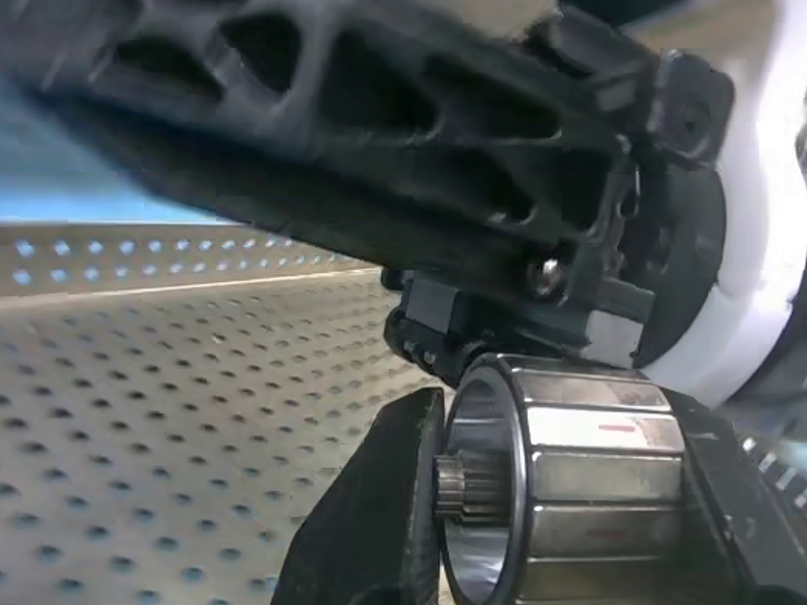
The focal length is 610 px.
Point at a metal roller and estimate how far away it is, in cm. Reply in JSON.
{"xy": [560, 466], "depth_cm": 6.8}
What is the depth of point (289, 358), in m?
0.333
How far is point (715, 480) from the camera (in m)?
0.066
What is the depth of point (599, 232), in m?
0.083
